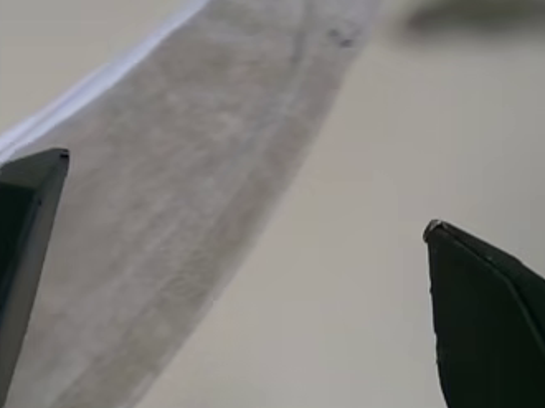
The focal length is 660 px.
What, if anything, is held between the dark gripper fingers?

Nothing, it's empty

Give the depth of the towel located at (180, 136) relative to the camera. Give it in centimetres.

Approximately 29.5 centimeters.

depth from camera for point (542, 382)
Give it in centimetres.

Estimated at 9.1 centimeters.

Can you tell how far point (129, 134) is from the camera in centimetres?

Looks like 28.7 centimeters.

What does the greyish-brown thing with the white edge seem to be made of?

Soft fabric

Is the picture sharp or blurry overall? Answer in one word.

Blurry

